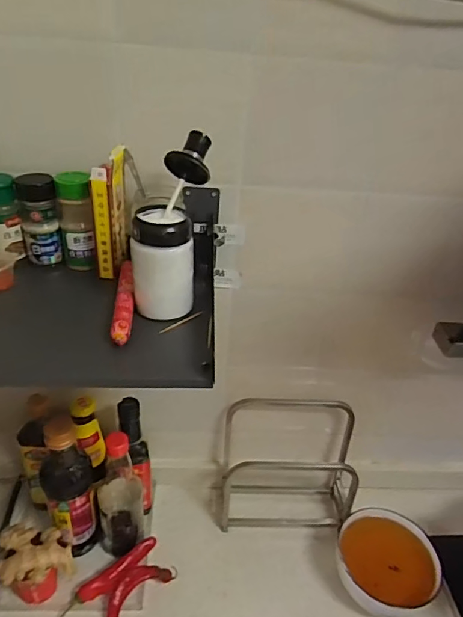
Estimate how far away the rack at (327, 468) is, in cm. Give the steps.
Edge pixels: (221, 478), (359, 479)
Actual span ≈ 24.7 cm
Apparent span = √((359 - 221)² + (479 - 478)²) = 138 px
Focal length ≈ 470 px
Depth = focal length · actual span / apparent span = 470 · 24.7 / 138 = 84.1 cm
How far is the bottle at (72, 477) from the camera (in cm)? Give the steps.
Edge pixels: (49, 419), (87, 552)
Actual span ≈ 21.2 cm
Apparent span = √((87 - 49)² + (552 - 419)²) = 138 px
Depth = focal length · actual span / apparent span = 470 · 21.2 / 138 = 72.2 cm
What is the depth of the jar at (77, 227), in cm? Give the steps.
Edge pixels: (71, 171), (80, 271)
Actual span ≈ 12.0 cm
Apparent span = √((80 - 71)² + (271 - 171)²) = 100 px
Depth = focal length · actual span / apparent span = 470 · 12.0 / 100 = 56.4 cm
